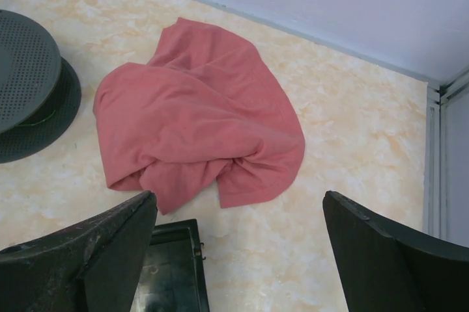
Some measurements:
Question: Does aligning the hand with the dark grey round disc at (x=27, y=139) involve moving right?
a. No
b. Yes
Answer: a

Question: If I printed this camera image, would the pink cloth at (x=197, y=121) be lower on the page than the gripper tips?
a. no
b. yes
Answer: a

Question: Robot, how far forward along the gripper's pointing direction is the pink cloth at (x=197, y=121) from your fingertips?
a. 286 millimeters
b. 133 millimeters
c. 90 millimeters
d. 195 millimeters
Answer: d

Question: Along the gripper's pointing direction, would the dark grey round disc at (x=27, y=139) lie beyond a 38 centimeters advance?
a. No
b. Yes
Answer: a

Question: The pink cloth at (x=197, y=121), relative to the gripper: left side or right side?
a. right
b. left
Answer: b

